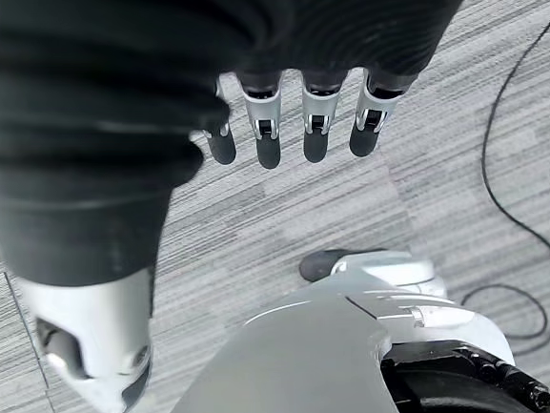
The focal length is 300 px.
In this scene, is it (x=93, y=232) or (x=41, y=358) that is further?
(x=41, y=358)

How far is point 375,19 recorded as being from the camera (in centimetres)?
6.9

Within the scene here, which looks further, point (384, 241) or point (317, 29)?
point (384, 241)

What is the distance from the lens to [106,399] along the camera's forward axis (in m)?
0.083

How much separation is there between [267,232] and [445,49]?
0.447 metres

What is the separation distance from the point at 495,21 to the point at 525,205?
32.0 cm

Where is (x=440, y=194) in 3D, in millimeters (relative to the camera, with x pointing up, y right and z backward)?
(21, 295, -553)

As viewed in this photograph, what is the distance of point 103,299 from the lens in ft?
0.203

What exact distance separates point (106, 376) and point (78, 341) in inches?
0.69

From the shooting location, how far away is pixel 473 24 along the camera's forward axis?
1.806 feet

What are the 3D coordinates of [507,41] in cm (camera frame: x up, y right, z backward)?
(28.1, 39.7, -54.7)

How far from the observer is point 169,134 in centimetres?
5.8

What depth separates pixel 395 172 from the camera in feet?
1.829

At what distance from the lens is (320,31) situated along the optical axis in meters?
0.068

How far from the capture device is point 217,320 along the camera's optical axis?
1.920 ft

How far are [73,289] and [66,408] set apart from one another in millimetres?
813

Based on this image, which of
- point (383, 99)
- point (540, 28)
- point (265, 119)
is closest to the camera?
point (383, 99)

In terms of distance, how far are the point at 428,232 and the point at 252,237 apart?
32.2cm

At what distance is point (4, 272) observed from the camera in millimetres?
632

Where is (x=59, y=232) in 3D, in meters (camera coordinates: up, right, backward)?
(-0.004, -0.038, -0.051)

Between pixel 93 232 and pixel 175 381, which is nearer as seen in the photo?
pixel 93 232

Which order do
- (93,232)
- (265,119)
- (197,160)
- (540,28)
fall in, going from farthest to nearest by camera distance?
(540,28)
(265,119)
(197,160)
(93,232)

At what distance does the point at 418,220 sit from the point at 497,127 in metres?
0.204
